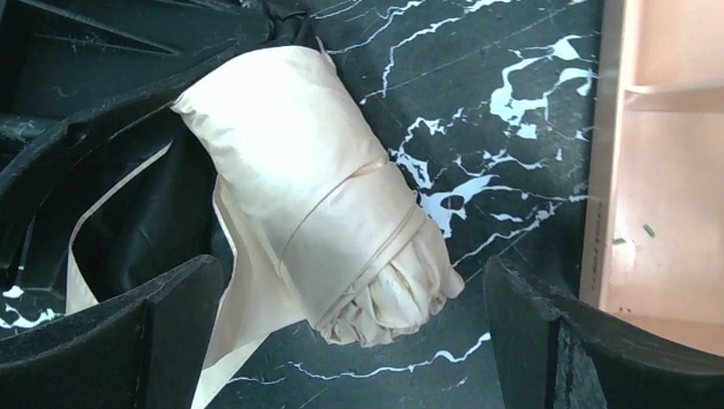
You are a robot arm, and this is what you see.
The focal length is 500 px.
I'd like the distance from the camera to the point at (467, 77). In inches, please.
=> 8.0 inches
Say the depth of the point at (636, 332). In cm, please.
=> 8.6 centimetres
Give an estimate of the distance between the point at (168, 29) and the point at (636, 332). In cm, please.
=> 16.5 centimetres
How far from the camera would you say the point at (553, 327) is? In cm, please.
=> 9.1 centimetres
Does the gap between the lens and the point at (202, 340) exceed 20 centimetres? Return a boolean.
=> False
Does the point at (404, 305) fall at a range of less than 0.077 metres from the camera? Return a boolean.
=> False
